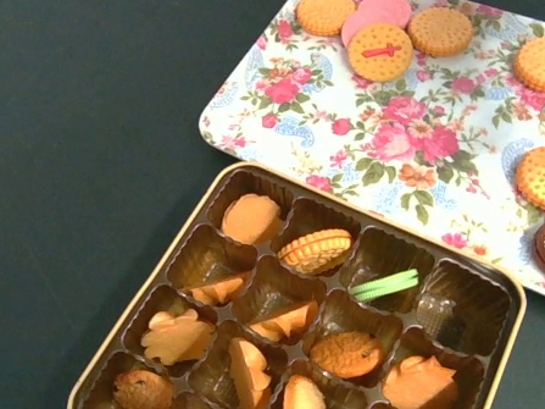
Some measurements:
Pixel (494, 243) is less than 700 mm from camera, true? yes
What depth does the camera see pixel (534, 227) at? 349 mm
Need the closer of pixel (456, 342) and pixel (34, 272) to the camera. pixel (456, 342)
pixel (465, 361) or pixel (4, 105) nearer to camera pixel (465, 361)
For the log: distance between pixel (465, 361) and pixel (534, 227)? 121 mm
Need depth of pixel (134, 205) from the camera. 377 mm
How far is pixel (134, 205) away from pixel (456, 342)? 228 mm
